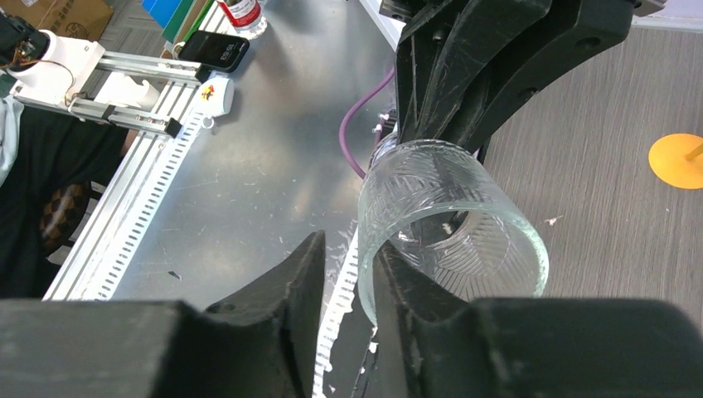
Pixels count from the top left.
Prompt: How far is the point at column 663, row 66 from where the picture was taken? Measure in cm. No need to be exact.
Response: The camera is 48 cm from the point at column 663, row 66.

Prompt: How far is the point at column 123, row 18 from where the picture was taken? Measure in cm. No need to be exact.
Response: The camera is 214 cm from the point at column 123, row 18.

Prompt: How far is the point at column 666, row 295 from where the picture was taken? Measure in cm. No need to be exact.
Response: The camera is 40 cm from the point at column 666, row 295.

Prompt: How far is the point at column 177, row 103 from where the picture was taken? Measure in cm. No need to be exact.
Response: The camera is 66 cm from the point at column 177, row 103.

